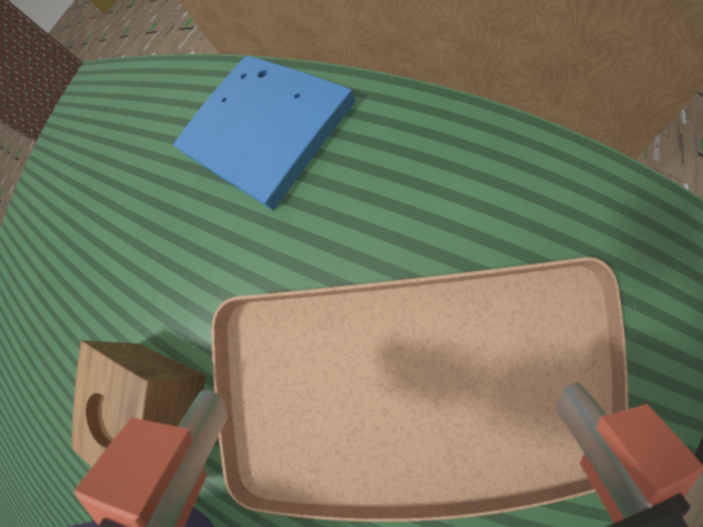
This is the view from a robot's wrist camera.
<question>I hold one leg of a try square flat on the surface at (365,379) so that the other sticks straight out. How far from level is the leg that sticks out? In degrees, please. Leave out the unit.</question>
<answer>90</answer>
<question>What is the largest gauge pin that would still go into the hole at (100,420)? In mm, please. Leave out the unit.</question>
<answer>30</answer>
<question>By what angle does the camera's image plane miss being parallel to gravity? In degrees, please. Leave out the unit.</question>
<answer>73</answer>
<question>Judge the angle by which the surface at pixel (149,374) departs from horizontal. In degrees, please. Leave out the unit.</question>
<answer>89</answer>
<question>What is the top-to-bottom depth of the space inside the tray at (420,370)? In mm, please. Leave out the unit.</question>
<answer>13</answer>
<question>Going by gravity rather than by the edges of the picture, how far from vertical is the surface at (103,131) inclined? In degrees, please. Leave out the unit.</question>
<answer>90</answer>
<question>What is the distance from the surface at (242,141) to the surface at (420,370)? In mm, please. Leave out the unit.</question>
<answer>161</answer>
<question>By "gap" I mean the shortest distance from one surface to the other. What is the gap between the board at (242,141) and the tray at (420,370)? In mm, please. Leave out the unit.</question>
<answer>49</answer>
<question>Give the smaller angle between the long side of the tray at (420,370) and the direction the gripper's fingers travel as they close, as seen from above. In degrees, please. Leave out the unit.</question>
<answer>4</answer>
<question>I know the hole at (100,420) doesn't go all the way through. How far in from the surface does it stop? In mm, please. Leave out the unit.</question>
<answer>9</answer>
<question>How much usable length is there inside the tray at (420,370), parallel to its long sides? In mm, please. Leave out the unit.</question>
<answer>199</answer>
